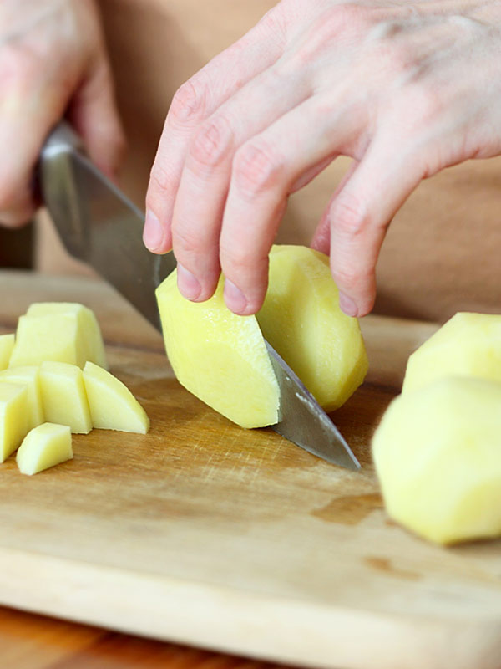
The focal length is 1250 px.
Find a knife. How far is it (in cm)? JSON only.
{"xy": [143, 272], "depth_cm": 50.4}
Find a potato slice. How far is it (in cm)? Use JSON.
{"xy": [312, 324], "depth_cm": 42.9}
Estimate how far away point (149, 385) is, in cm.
48.3
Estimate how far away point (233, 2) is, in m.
0.613
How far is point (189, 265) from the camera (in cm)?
41.4
